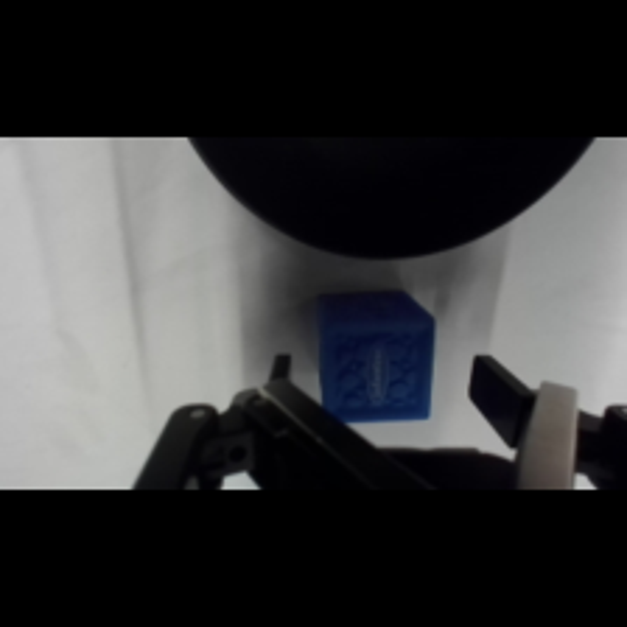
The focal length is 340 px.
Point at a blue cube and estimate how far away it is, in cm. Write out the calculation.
Pixel: (376, 351)
Edges: (320, 356), (432, 356)
Size in pixels = 432 - 320 = 112 px
True size ≈ 5.5 cm
Depth = focal length * true size / size in pixels = 340 * 5.5 / 112 = 16.7 cm
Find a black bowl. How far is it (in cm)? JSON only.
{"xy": [356, 197], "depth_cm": 17.1}
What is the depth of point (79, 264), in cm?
19.7
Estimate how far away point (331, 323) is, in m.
0.164
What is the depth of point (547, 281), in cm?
20.3
